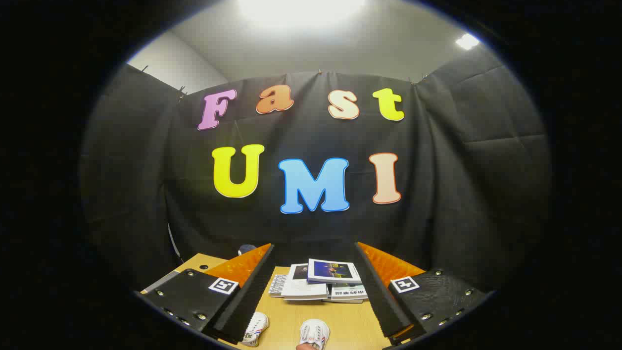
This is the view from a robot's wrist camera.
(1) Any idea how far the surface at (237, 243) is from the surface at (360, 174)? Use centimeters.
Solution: about 83.3 centimeters
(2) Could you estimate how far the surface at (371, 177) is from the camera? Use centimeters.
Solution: about 81.7 centimeters
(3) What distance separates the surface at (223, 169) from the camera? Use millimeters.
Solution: about 867 millimeters
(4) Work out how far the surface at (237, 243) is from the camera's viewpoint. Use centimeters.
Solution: about 79.9 centimeters
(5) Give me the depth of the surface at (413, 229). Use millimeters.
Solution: about 729 millimeters
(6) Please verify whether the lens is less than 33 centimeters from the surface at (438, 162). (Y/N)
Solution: N
